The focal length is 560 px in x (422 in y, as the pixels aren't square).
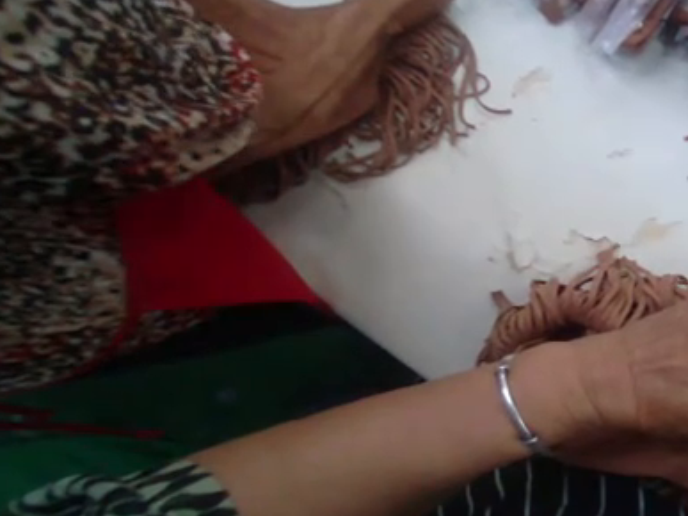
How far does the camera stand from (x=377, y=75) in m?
0.485

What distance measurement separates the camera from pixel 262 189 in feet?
1.750

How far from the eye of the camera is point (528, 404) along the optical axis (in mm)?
235

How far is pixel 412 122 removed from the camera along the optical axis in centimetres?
47.2

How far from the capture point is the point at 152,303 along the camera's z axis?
1.461 ft

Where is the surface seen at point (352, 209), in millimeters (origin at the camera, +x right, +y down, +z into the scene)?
(9, -53, 508)

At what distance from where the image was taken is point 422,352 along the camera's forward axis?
1.487 feet

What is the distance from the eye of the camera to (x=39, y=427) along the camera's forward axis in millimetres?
1689

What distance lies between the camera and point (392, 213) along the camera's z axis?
0.486 metres

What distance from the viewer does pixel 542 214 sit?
416 millimetres

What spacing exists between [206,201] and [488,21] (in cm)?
28.5

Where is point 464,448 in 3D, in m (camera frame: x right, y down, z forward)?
(0.046, 0.105, 0.235)

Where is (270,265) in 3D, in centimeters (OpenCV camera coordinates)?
(-4.7, 0.8, 48.7)
